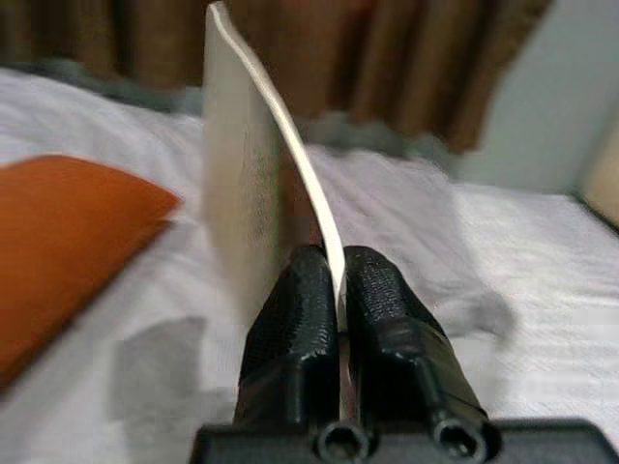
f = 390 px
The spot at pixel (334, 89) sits 93.2 centimetres from the camera.
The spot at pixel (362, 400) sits 6.9 centimetres from the camera.
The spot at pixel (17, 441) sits 31.3 centimetres from the camera.
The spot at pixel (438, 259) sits 64.1 centimetres from the camera.
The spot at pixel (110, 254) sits 44.3 centimetres from the camera.
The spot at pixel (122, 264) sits 51.7 centimetres from the camera.
